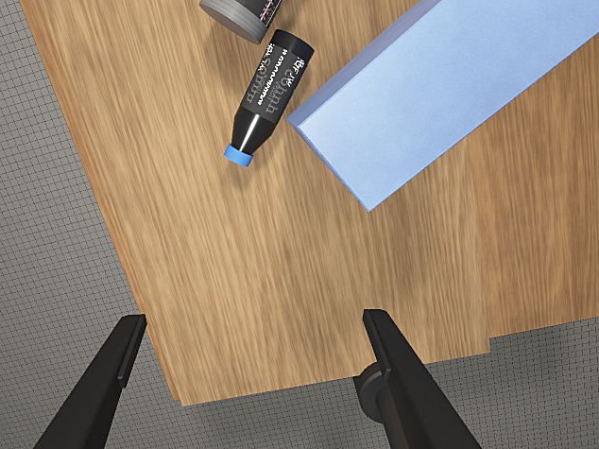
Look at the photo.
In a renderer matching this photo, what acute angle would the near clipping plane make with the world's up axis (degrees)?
71

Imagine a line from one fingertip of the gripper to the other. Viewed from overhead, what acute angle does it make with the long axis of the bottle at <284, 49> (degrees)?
63

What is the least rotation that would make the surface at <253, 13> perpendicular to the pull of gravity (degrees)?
37

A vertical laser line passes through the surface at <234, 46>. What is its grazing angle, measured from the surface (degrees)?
90

